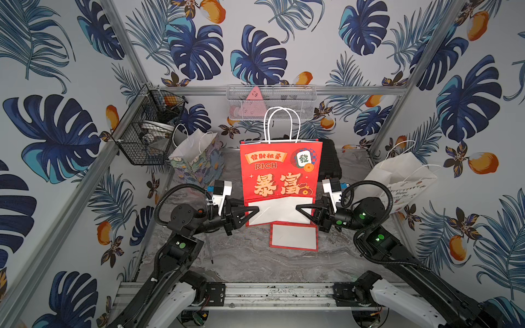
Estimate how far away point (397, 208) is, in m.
0.953
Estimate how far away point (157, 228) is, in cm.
93.8
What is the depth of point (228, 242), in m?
0.892
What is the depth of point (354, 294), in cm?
74.2
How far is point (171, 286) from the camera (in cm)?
49.9
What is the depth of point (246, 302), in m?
0.750
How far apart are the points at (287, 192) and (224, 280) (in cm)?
47.4
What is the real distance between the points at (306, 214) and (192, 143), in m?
0.637
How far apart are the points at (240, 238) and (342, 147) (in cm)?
83.6
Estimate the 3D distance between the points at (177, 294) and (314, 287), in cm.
49.6
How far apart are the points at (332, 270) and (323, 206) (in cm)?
39.9
